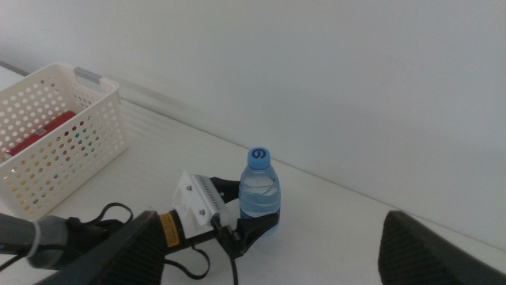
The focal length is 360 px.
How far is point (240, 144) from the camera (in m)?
0.741
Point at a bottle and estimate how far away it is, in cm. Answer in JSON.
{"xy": [258, 186], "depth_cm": 49.2}
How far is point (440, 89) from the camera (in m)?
0.455
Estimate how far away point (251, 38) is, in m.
0.553
